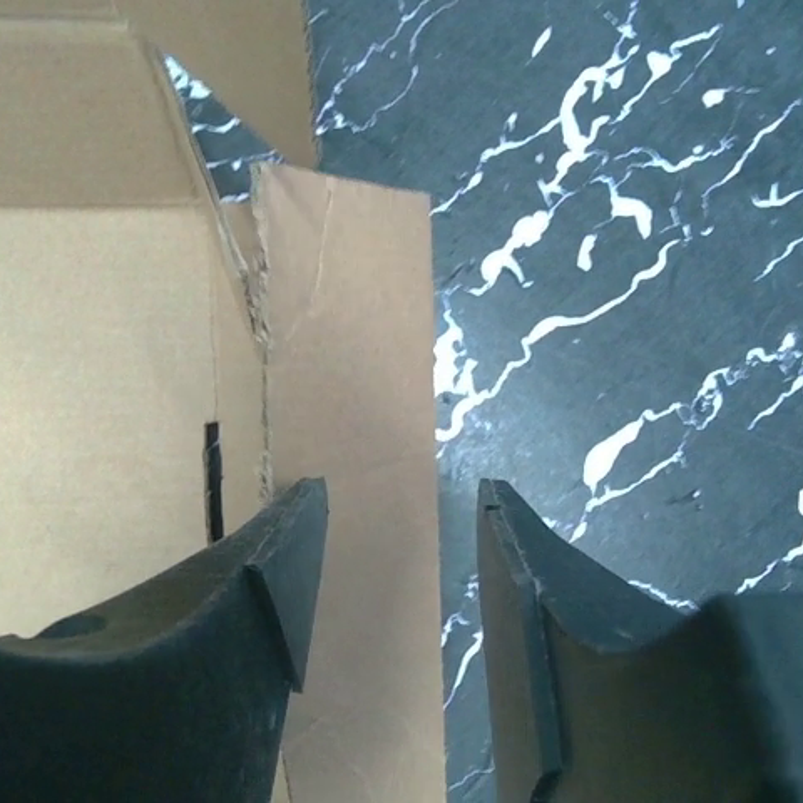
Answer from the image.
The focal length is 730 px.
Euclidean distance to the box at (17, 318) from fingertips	12.8 centimetres
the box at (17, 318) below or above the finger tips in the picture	above
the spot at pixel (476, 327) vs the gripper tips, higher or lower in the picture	higher
